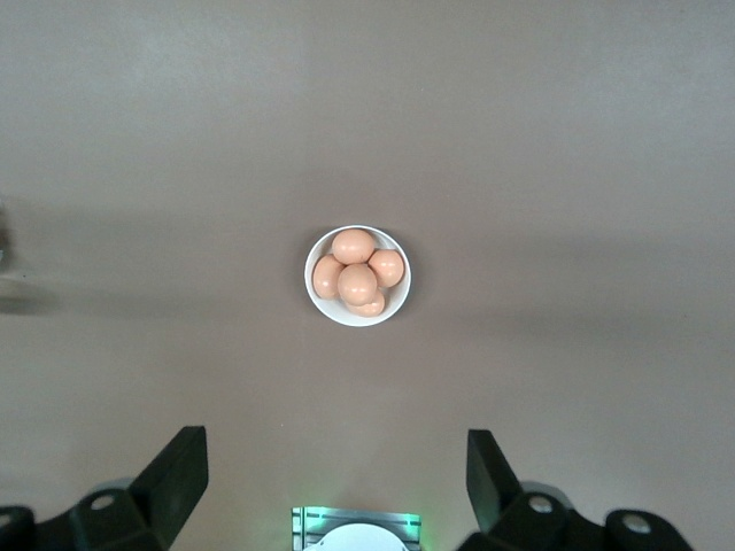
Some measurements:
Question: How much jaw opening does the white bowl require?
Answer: 119 mm

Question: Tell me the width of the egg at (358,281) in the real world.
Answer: 42 mm

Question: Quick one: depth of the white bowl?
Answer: 520 mm

